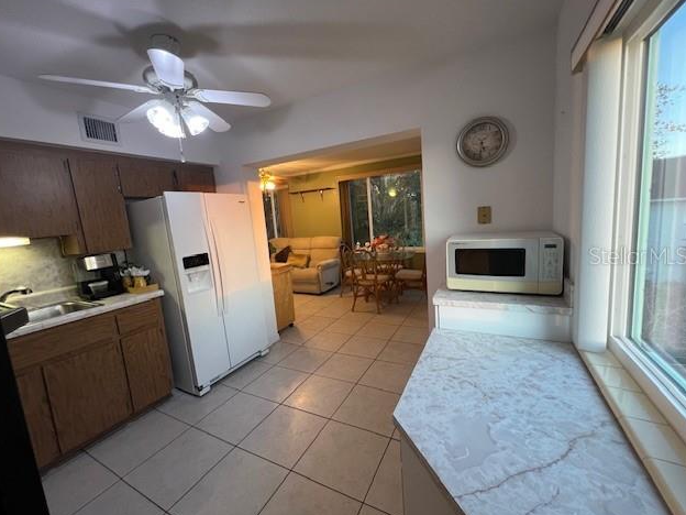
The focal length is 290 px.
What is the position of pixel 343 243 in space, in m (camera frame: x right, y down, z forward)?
(0.01, -0.27, 5.60)

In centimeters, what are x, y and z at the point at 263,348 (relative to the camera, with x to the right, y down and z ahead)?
(-82, 93, 294)

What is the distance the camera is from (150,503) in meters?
1.48

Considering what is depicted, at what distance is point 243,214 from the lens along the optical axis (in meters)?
2.74

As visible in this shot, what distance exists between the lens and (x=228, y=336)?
8.48 feet

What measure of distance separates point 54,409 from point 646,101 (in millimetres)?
3200

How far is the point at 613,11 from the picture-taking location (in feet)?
2.87

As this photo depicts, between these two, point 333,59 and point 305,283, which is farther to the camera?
point 305,283

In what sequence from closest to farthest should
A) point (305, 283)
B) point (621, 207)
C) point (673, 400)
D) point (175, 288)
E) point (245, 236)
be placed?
point (673, 400) → point (621, 207) → point (175, 288) → point (245, 236) → point (305, 283)

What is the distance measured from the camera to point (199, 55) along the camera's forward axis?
5.63ft

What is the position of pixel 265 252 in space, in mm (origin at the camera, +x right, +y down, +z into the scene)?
(-855, -57, 3134)

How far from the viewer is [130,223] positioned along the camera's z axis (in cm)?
244

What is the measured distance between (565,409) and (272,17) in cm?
208

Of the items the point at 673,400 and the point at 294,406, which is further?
the point at 294,406

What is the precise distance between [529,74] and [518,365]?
1743mm

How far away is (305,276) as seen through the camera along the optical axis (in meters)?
5.02

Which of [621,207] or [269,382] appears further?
[269,382]

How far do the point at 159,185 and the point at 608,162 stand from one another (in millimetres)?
3097

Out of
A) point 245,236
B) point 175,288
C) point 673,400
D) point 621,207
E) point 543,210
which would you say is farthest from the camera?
point 245,236

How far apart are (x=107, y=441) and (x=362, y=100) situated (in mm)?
3055

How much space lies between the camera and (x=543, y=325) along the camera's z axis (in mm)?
1370

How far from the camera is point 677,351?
838 mm

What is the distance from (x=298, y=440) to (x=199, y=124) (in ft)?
6.77
